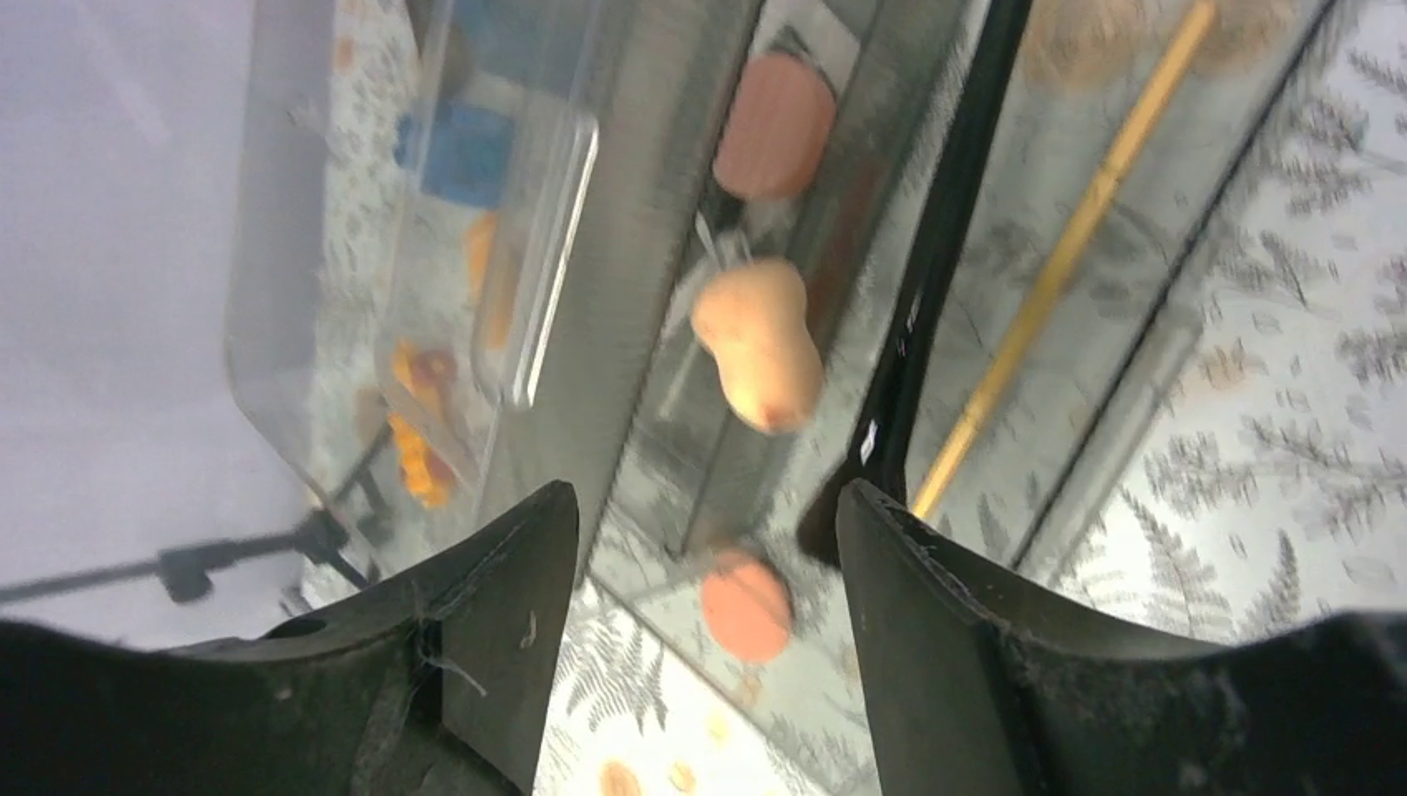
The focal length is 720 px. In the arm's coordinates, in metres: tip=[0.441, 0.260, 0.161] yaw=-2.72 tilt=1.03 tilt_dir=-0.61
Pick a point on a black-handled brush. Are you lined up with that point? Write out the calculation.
Black-handled brush: at (876, 451)
Where the gripper would land if lowered straight down: (903, 455)
Gap right in the picture ≈ -0.006 m
Gap up in the picture ≈ 0.002 m
Picture right, in the arm's axes = (cos(yaw), sin(yaw)) = (cos(-2.72), sin(-2.72)) = (-0.912, -0.409)
Picture up, in the arm's axes = (-sin(yaw), cos(yaw)) = (0.409, -0.912)
Move = gap right × picture right + gap up × picture up = -0.006 × (-0.912, -0.409) + 0.002 × (0.409, -0.912) = (0.006, 0.001) m
Goal = tip + move = (0.441, 0.260) + (0.006, 0.001) = (0.447, 0.261) m
Length of the move = √(0.006² + 0.001²) = 0.006 m
Lined up (within 0.02 m)? 0.006 < 0.02, so yes
